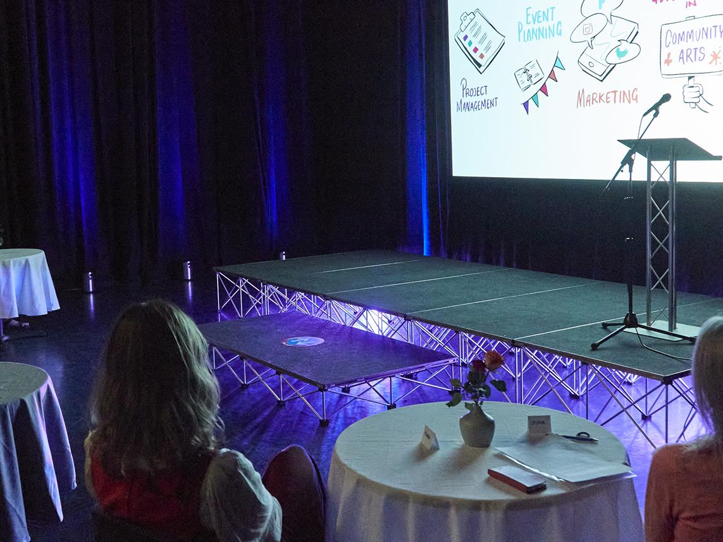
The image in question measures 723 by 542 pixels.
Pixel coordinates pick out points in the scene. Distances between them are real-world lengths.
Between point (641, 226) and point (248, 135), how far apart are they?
474 cm

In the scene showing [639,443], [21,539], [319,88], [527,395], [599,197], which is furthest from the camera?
[319,88]

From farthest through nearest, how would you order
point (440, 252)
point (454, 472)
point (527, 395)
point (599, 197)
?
point (440, 252)
point (599, 197)
point (527, 395)
point (454, 472)

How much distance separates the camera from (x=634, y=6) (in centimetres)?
591

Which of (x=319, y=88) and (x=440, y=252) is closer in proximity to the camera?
(x=440, y=252)

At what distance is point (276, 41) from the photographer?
31.2ft

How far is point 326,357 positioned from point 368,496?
2529mm

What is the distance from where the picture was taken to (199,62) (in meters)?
9.00

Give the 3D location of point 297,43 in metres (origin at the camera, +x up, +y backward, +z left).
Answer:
(2.69, -9.60, 0.76)

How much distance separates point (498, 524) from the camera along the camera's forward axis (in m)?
2.05

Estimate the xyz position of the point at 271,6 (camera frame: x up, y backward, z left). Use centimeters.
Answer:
(308, -938, 105)

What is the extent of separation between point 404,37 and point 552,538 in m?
6.89

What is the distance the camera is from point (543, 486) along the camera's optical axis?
211 cm

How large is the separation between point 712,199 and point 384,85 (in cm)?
392

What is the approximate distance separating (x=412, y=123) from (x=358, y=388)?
3919mm

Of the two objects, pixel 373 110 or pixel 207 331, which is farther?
pixel 373 110

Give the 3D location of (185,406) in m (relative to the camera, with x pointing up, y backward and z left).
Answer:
(-0.29, -1.78, 0.38)

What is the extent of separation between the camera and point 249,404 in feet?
16.1

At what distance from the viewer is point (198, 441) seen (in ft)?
5.85

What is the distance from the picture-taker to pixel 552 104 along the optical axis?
666 centimetres

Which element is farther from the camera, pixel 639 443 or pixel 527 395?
pixel 527 395

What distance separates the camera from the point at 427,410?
279 centimetres

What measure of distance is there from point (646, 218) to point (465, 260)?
3458 millimetres
